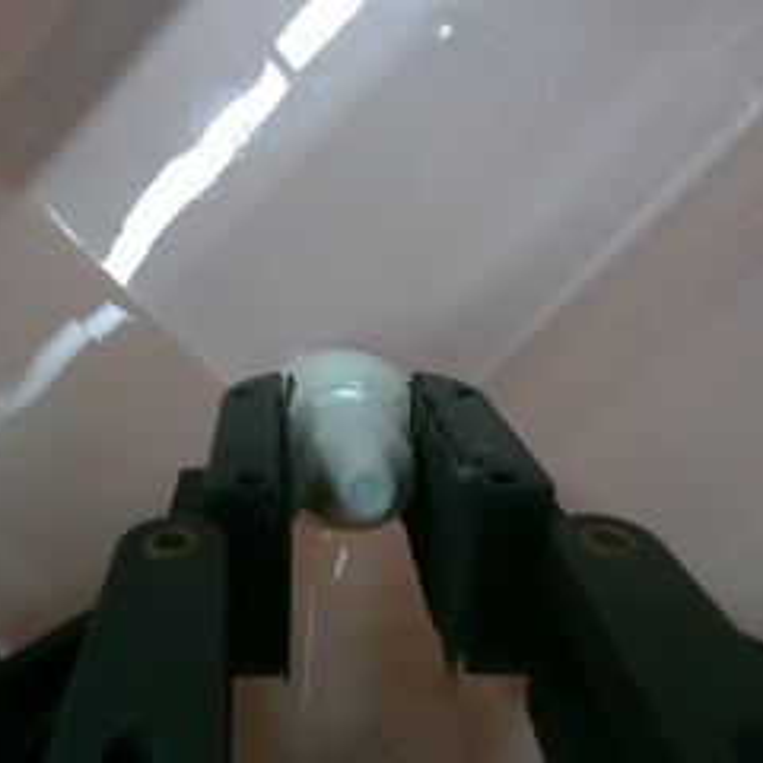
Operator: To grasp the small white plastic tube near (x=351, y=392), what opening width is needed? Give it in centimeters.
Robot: 1.6 cm
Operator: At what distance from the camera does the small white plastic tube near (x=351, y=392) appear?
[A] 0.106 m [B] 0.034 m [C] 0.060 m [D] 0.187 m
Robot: [A]
